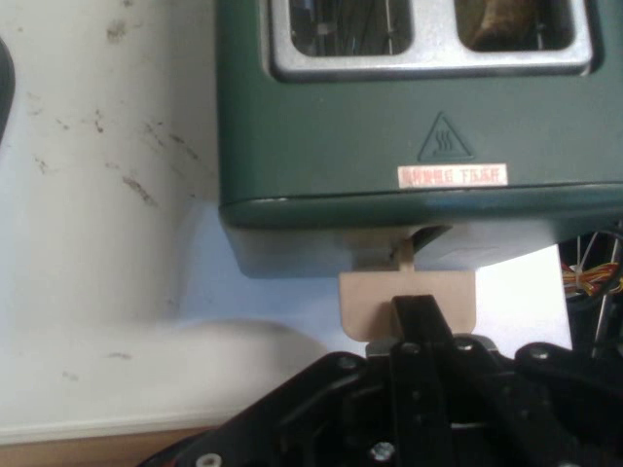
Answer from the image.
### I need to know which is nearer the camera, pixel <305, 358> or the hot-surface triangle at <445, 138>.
The hot-surface triangle at <445, 138>.

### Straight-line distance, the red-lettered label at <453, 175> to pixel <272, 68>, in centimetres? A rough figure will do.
About 6 cm.

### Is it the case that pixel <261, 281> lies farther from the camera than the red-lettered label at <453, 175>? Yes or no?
Yes.

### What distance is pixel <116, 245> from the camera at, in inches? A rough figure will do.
About 12 in.

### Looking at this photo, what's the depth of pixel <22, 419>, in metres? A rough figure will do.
About 0.29 m.

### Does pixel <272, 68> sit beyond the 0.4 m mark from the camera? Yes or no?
No.

